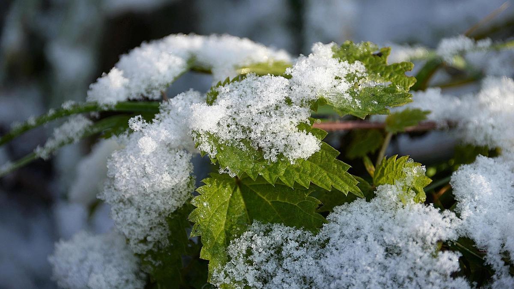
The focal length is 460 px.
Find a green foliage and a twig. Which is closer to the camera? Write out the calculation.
Green foliage: pixel (285, 169), depth ~ 10.7 cm
Twig: pixel (370, 125), depth ~ 14.7 cm
Comparison: 10.7 < 14.7
Closer: green foliage
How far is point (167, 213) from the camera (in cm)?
11.4
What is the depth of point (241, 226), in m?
0.107
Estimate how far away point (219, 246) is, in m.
0.104
